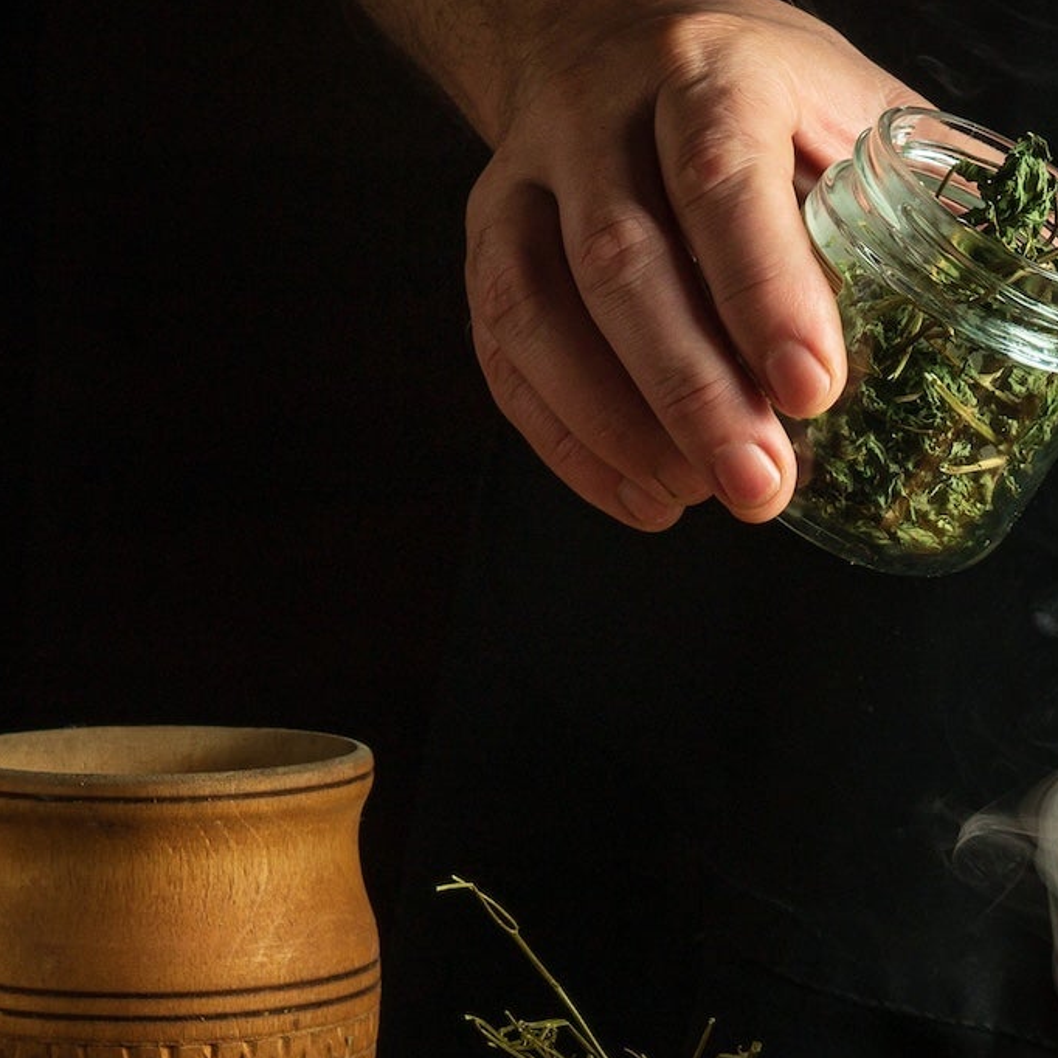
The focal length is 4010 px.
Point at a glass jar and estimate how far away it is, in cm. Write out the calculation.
Position in the image: (950, 345)
Edge pixels: (906, 568), (987, 134)
Apparent span = √((987 − 906)² + (568 − 134)²) = 441 px
Physical span ≈ 8.6 cm
Distance = focal length × physical span ÷ apparent span = 4010 × 8.6 ÷ 441 = 78.2 cm
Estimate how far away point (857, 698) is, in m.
1.101
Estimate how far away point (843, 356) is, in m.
0.780
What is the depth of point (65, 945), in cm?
86.5
